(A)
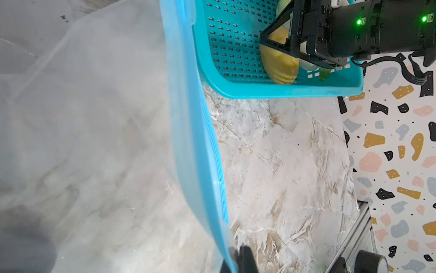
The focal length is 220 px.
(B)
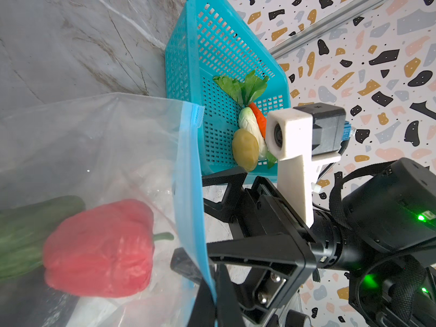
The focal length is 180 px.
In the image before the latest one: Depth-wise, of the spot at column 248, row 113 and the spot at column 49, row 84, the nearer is the spot at column 49, row 84.
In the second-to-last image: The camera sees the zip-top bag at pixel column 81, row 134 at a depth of 21 cm.
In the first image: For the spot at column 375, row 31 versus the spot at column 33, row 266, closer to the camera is the spot at column 33, row 266.
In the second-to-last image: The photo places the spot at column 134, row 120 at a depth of 24 cm.
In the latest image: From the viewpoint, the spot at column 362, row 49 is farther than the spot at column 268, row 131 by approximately 39 cm.
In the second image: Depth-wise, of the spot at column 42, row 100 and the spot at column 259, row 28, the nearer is the spot at column 42, row 100.
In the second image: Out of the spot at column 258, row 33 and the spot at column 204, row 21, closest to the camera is the spot at column 204, row 21.
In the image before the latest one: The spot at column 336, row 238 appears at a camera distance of 49 cm.
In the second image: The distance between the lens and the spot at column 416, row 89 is 49 cm.
